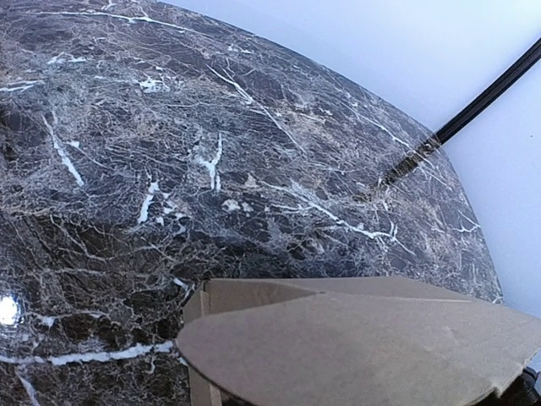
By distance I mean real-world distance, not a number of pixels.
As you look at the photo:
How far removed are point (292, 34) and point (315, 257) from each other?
1.439 feet

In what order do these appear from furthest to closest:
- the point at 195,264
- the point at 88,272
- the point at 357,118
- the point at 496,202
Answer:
1. the point at 496,202
2. the point at 357,118
3. the point at 195,264
4. the point at 88,272

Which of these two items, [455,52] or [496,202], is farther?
[496,202]

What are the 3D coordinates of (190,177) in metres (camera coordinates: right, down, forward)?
(-0.062, -0.023, 0.240)

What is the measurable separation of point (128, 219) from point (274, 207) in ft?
0.426

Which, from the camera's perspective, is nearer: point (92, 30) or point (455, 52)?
point (92, 30)

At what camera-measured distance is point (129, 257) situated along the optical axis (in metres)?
0.182

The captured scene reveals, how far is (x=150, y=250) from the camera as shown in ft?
0.629

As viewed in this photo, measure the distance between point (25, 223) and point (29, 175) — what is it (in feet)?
0.132

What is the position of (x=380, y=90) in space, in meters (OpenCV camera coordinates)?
(0.280, -0.270, 0.618)

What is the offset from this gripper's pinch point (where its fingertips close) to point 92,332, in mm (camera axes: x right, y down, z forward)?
(-107, 25, 52)

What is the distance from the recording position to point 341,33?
0.492 meters

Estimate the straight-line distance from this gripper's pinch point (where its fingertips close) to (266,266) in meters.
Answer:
0.138

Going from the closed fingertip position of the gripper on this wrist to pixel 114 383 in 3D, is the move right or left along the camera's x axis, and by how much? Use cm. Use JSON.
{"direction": "left", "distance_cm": 9.1}

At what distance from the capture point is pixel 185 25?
1.217ft

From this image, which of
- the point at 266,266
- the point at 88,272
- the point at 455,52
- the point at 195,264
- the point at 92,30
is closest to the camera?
the point at 88,272

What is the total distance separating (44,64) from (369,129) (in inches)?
18.86

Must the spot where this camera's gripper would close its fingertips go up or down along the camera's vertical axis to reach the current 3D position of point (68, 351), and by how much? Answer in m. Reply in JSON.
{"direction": "down", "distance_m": 0.034}

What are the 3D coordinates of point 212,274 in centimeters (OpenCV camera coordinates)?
(-3.7, 5.1, 20.5)

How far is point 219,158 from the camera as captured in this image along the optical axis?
0.266 metres

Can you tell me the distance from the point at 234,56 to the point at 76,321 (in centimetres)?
37.9

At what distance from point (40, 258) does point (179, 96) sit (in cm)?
21.0

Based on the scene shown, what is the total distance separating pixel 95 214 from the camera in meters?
0.183

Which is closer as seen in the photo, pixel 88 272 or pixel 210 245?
pixel 88 272

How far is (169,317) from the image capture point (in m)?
0.174

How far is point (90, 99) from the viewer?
0.746 ft

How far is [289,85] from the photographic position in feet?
1.331
